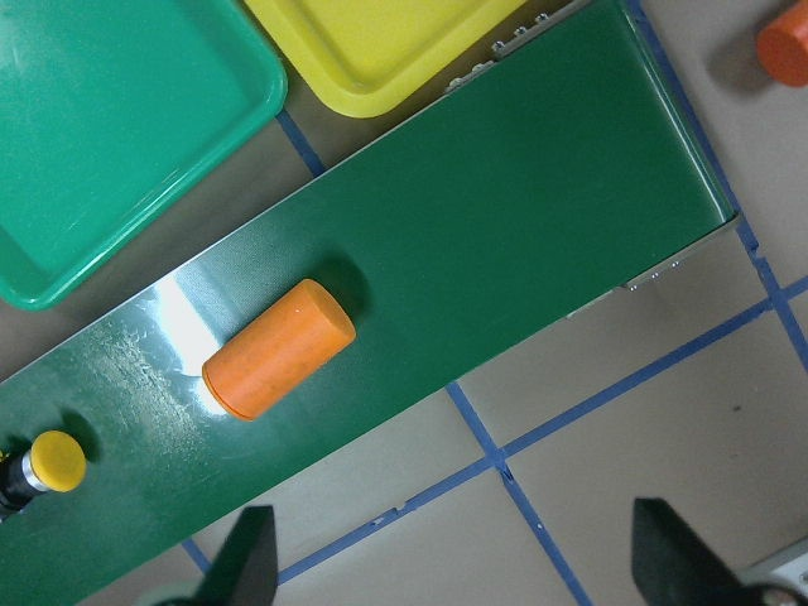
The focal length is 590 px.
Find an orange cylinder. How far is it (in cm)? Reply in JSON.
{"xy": [304, 328], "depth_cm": 33.8}
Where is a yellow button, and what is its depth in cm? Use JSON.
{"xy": [57, 455], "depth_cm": 36.4}
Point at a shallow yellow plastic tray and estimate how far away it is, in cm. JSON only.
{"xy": [362, 53], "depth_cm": 39.3}
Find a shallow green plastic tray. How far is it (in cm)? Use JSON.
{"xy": [128, 97], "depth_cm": 39.9}
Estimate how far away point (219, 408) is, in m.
0.38
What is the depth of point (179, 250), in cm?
42.1
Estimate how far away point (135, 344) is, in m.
0.37
